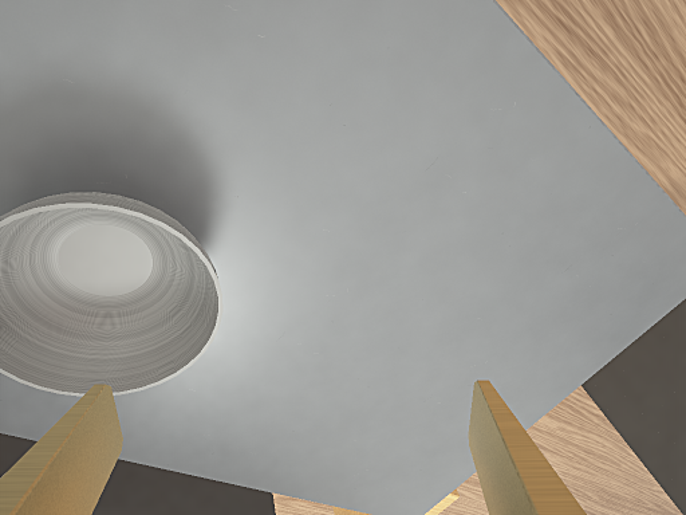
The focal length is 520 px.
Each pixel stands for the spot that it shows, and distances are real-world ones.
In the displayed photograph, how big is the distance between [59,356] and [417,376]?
13.14 inches

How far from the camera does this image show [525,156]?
1.384 feet

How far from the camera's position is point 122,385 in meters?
0.38

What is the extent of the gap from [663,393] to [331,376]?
1.10 m

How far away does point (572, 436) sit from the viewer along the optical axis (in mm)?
2225

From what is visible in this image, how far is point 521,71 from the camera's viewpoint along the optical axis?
1.243ft

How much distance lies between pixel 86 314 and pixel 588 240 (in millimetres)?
441

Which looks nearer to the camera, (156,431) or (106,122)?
(106,122)

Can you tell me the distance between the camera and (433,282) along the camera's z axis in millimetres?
477

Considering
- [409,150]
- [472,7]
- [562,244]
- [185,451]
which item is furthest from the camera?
[185,451]

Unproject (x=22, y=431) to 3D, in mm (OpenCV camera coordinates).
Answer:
(-281, 152, 459)

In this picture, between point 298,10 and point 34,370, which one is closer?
point 298,10

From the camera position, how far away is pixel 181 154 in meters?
0.35

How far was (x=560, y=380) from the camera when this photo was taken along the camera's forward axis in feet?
2.02

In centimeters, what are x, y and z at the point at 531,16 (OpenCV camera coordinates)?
(40.8, -52.1, 113.5)

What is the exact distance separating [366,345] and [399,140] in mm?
208

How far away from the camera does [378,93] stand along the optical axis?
1.187 ft

